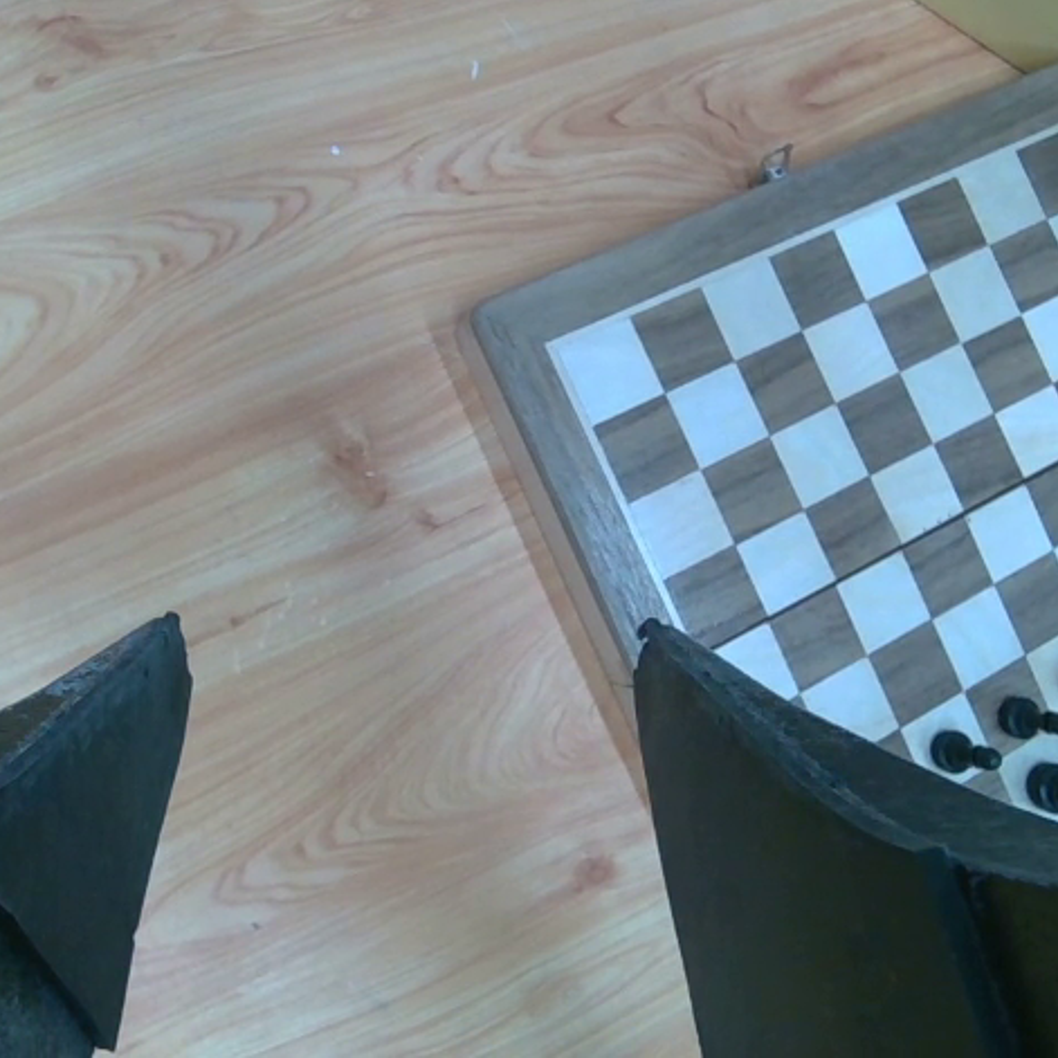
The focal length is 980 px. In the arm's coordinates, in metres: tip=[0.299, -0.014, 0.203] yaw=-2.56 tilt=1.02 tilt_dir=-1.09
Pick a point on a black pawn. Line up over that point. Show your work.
Black pawn: pixel (1054, 787)
Spot straight below the gripper: (323, 640)
Offset right in the picture ≈ 0.274 m
Offset up in the picture ≈ -0.052 m
Picture right, in the arm's axes = (cos(yaw), sin(yaw)) = (cos(-2.56), sin(-2.56)) = (-0.836, -0.549)
Picture up, in the arm's axes = (-sin(yaw), cos(yaw)) = (0.549, -0.836)
Move = offset right × picture right + offset up × picture up = 0.274 × (-0.836, -0.549) + (-0.052) × (0.549, -0.836) = (-0.258, -0.107) m
New position = tip + move = (0.299, -0.014) + (-0.258, -0.107) = (0.041, -0.121) m
Length of the move = √((-0.258)² + (-0.107)²) = 0.279 m
Lined up before moving (within 0.02 m)? 0.279 ≥ 0.02, so no
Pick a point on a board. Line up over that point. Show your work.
Board: pixel (881, 441)
Spot straight below the gripper: (323, 640)
Offset right in the picture ≈ 0.204 m
Offset up in the picture ≈ 0.076 m
Picture right, in the arm's axes = (cos(yaw), sin(yaw)) = (cos(-2.56), sin(-2.56)) = (-0.836, -0.549)
Picture up, in the arm's axes = (-sin(yaw), cos(yaw)) = (0.549, -0.836)
Move = offset right × picture right + offset up × picture up = 0.204 × (-0.836, -0.549) + 0.076 × (0.549, -0.836) = (-0.129, -0.176) m
New position = tip + move = (0.299, -0.014) + (-0.129, -0.176) = (0.170, -0.190) m
Length of the move = √((-0.129)² + (-0.176)²) = 0.218 m
Lined up before moving (within 0.02 m)? 0.218 ≥ 0.02, so no
